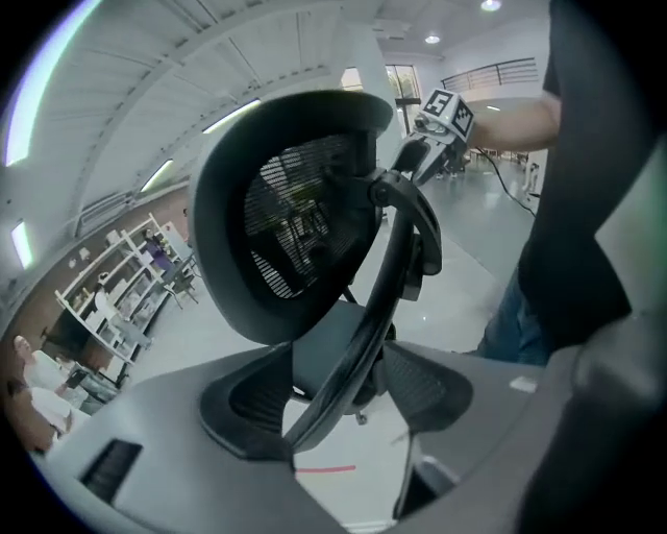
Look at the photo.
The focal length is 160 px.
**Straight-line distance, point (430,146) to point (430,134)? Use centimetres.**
3.7

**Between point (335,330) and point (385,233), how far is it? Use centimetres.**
188.2

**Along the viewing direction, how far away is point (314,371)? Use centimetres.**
64.0

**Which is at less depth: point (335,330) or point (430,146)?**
point (430,146)

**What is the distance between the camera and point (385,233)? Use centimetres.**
227.4

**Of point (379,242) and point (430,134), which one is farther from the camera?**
point (379,242)

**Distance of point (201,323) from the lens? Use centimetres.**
188.7

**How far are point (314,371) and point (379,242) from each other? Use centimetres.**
186.0

